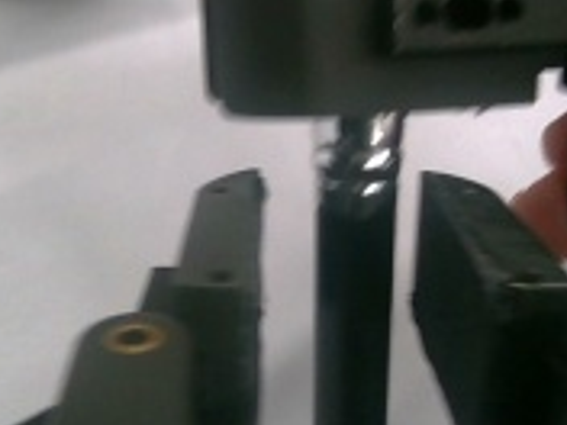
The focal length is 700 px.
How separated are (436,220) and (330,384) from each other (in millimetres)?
30

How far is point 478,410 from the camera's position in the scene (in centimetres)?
8.4

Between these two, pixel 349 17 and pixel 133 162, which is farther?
pixel 133 162

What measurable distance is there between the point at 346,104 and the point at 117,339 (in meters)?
0.038

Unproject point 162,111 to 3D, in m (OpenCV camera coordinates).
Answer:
(-0.039, -0.032, 0.223)

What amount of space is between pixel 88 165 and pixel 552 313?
0.488ft

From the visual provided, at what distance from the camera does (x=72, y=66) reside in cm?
21.5

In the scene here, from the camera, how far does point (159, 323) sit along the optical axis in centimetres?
7.6

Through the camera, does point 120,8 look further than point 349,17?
Yes

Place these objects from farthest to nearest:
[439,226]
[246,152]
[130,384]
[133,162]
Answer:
1. [246,152]
2. [133,162]
3. [439,226]
4. [130,384]

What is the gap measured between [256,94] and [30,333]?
0.108 meters

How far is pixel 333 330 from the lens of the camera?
106mm

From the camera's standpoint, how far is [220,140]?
0.229 meters

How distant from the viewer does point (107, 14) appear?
235 mm

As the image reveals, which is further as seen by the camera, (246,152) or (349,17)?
(246,152)

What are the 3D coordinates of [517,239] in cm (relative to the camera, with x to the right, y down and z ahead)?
(3.0, 0.4, 9.0)

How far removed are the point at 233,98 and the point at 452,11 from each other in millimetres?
28

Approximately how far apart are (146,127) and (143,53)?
3.1cm

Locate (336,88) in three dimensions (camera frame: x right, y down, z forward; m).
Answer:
(0.006, -0.015, 0.083)

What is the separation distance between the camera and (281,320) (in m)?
0.202

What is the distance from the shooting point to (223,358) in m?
0.080

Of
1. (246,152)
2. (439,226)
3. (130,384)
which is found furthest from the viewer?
(246,152)

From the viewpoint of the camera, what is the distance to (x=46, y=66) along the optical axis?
210 millimetres
